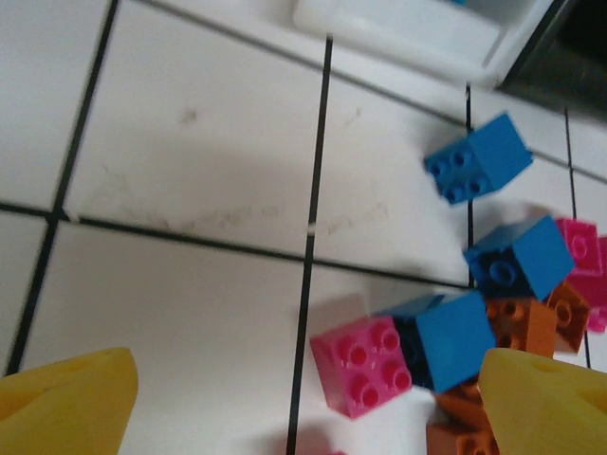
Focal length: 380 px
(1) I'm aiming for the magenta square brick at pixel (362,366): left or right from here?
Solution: right
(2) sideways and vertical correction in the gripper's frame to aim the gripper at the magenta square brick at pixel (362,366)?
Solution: right: 0.9in, down: 1.5in
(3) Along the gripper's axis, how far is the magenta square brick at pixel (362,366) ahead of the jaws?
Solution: 1.5in
